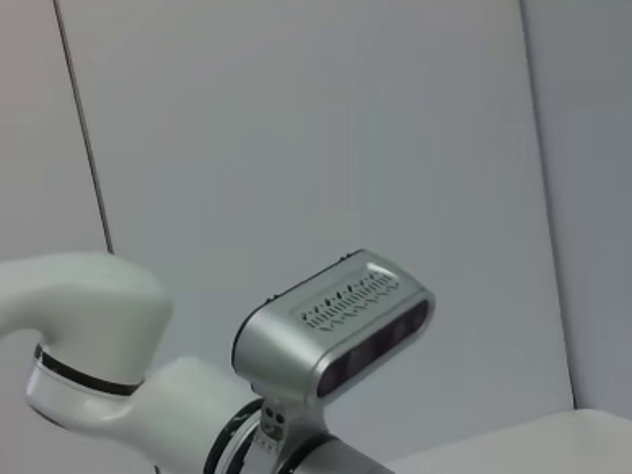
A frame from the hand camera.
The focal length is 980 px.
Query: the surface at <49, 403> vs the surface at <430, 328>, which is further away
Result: surface at <430, 328>
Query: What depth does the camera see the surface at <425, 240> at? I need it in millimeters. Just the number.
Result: 880
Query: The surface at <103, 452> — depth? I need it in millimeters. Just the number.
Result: 799
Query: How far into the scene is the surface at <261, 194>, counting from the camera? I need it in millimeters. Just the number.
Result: 829
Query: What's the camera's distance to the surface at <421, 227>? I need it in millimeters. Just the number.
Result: 878
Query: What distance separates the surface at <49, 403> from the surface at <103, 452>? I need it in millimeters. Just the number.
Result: 323
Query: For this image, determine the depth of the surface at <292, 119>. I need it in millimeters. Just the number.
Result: 833
